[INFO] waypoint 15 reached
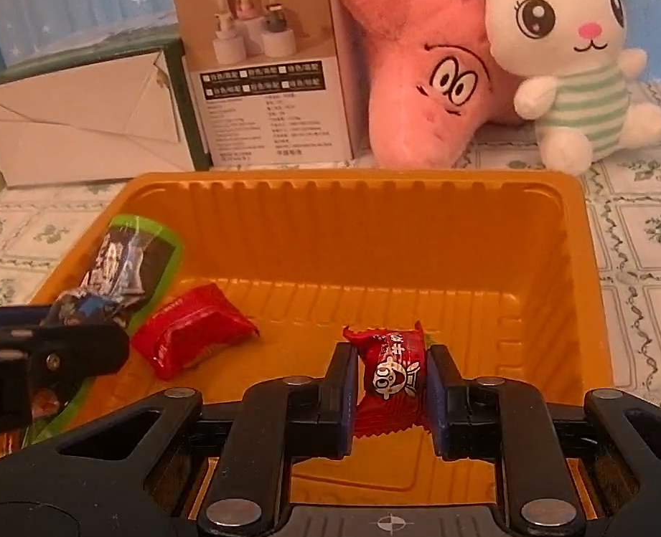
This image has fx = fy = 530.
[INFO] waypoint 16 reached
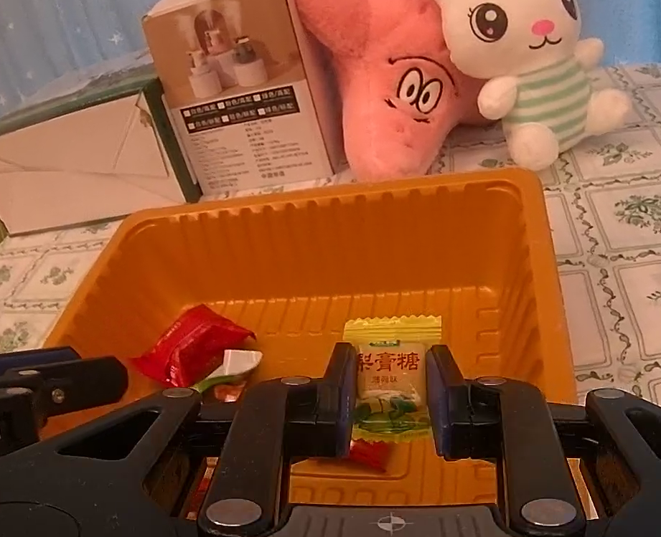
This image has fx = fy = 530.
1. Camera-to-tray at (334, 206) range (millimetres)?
310
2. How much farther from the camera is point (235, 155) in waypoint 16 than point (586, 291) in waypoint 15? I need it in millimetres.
284
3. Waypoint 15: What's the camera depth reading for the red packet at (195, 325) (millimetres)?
281
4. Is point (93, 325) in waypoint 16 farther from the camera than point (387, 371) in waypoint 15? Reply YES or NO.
YES
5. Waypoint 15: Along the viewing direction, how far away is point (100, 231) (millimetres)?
298
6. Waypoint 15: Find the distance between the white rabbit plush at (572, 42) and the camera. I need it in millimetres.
324
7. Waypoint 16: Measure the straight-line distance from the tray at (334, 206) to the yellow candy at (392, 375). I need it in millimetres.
185
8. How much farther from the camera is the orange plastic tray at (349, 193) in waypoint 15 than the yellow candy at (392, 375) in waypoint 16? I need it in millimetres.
152
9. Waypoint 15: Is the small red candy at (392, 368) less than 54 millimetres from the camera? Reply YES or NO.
NO
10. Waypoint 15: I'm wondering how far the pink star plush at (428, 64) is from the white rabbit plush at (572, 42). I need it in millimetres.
113
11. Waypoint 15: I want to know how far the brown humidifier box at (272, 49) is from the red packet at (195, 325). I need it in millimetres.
240
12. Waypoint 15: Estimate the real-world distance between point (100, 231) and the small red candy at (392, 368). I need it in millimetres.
228
